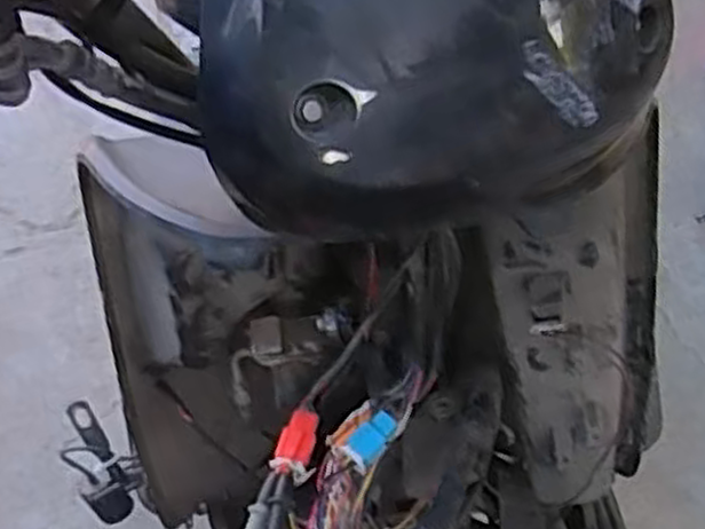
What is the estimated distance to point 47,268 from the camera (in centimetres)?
143.9

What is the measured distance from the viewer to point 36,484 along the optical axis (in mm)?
1271

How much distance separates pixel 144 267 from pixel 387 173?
9.17 inches

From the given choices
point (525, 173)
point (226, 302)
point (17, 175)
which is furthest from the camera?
point (17, 175)

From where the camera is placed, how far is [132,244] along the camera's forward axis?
51.9cm

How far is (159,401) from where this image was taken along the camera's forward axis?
617 mm

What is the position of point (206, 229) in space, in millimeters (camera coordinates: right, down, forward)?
(-70, -16, 432)

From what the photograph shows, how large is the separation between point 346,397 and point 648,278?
22.4 cm

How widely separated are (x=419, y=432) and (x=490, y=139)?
300 mm

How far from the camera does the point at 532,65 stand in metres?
0.334

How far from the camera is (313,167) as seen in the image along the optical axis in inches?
13.02

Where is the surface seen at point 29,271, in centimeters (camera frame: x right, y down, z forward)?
(-51.4, 1.5, 144.1)

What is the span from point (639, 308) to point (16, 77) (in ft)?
1.391

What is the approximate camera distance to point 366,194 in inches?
13.83

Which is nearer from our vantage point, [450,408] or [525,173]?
[525,173]

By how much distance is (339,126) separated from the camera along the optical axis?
0.329 m

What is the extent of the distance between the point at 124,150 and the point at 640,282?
0.343 metres

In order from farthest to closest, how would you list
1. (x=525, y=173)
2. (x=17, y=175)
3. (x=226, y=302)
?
(x=17, y=175), (x=226, y=302), (x=525, y=173)

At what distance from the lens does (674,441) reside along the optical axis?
4.125ft

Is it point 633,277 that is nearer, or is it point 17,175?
point 633,277

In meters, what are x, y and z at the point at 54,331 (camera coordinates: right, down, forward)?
(-0.464, 0.108, 1.399)
